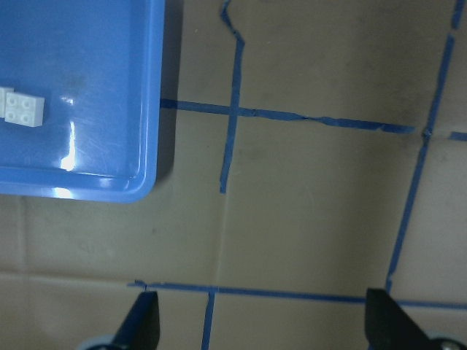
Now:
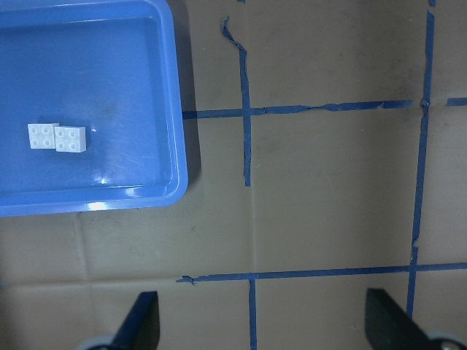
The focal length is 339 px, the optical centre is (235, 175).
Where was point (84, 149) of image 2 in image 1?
[39, 124]
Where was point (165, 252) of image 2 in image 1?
[119, 252]
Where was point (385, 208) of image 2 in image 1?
[366, 237]
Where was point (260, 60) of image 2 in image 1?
[258, 54]
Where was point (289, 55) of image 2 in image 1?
[291, 55]
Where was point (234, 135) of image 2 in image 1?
[216, 135]
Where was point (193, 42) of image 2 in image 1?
[185, 21]
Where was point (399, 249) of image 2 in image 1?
[372, 282]
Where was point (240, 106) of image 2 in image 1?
[228, 104]
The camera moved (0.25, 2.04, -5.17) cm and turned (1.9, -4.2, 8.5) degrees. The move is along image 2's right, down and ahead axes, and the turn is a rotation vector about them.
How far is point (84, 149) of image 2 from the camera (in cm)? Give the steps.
In image 1: (39, 124)
Lens distortion: small
Corrected for the turn = (39, 124) rotated by (-1.9, 4.2, -8.5) degrees = (67, 164)
Disparity in x = 67 - 84 = -17 px
Pixels from centre = 67 - 235 = -168 px
Depth = (focal length * move right - pixels from centre * move ahead) / disparity = (339 * 0.25 - (-168) * (-5.17)) / (-17) = (84.75 - 868.56) / (-17) = -783.81 / (-17) = 46.1 cm
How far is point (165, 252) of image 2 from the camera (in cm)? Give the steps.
In image 1: (119, 252)
Lens distortion: small
Corrected for the turn = (119, 252) rotated by (-1.9, 4.2, -8.5) degrees = (158, 276)
Disparity in y = 276 - 252 = 24 px
Pixels from centre = 276 - 175 = 101 px
Depth = (focal length * move down - pixels from centre * move ahead) / disparity = (339 * 2.04 - 101 * (-5.17)) / 24 = (691.56 - (-522.17)) / 24 = 1213.73 / 24 = 50.6 cm
